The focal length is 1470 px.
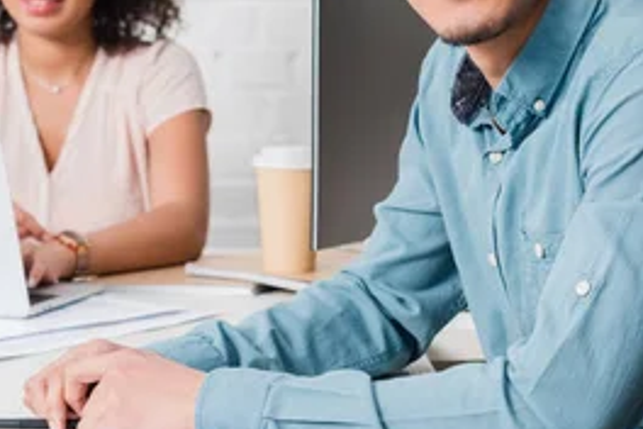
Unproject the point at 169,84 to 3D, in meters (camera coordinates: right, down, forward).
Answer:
(-0.24, -0.21, 2.35)

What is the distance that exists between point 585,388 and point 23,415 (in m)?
0.45

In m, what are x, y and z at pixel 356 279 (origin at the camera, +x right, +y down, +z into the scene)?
(0.03, 0.06, 1.42)

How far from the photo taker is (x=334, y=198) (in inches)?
67.7

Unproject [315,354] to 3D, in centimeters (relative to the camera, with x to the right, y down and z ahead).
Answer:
(-1, 13, 134)

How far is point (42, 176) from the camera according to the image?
2.38 metres

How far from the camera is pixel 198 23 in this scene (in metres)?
2.66

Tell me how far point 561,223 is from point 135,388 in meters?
0.36

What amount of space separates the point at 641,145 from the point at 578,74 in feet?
0.42

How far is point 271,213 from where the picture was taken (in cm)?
182

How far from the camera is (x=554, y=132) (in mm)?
1180

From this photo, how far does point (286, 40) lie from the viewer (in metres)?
2.67

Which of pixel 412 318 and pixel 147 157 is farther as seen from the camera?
pixel 147 157

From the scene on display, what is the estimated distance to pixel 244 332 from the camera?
131 cm

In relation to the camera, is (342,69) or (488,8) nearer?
(488,8)

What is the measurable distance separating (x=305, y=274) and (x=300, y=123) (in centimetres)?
94

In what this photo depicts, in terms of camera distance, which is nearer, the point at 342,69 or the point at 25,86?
the point at 342,69

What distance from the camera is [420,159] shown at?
4.75 ft

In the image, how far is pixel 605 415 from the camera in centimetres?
100

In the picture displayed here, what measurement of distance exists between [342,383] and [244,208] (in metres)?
1.71

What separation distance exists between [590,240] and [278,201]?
83cm

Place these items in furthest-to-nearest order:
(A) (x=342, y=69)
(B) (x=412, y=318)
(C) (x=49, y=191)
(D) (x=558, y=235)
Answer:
(C) (x=49, y=191)
(A) (x=342, y=69)
(B) (x=412, y=318)
(D) (x=558, y=235)

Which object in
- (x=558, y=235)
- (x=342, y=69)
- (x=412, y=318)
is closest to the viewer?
(x=558, y=235)
